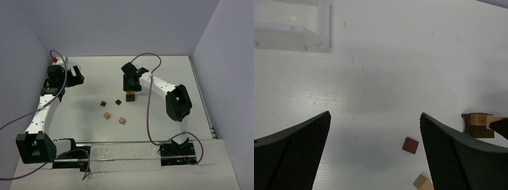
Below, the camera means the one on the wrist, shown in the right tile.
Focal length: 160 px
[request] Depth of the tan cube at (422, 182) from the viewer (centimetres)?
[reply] 33.6 centimetres
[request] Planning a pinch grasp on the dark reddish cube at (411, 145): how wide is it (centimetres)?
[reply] 3.2 centimetres
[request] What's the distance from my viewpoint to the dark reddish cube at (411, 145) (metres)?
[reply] 0.353 metres
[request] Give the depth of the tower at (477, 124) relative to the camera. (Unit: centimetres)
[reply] 37.3 centimetres
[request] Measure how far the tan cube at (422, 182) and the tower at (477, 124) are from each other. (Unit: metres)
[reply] 0.189 metres
